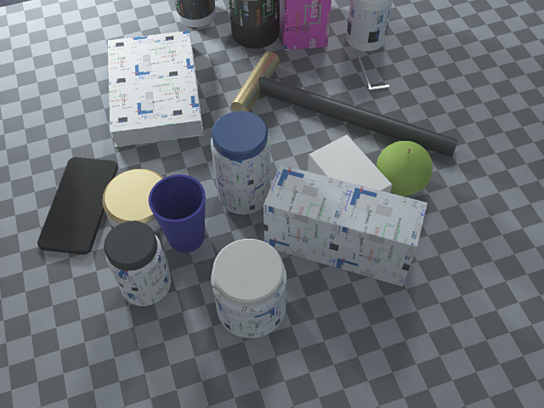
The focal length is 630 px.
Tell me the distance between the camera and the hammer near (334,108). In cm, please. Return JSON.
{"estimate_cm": 87.1}
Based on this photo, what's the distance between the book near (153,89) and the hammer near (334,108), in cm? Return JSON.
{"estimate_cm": 25.6}
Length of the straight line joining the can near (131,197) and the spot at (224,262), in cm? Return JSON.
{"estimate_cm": 18.9}
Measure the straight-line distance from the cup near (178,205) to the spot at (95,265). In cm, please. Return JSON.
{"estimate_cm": 12.7}
